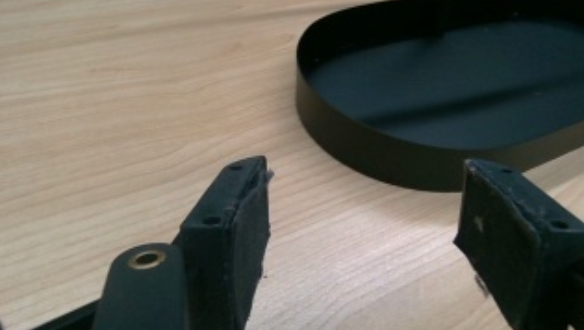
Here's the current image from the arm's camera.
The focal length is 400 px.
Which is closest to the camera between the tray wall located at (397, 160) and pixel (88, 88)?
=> The tray wall located at (397, 160)
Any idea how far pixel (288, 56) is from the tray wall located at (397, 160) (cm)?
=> 14 cm
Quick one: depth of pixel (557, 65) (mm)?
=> 289 mm
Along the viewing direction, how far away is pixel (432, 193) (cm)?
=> 20 cm
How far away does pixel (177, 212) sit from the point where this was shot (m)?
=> 0.19 m
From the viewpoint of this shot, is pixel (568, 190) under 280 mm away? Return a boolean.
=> True
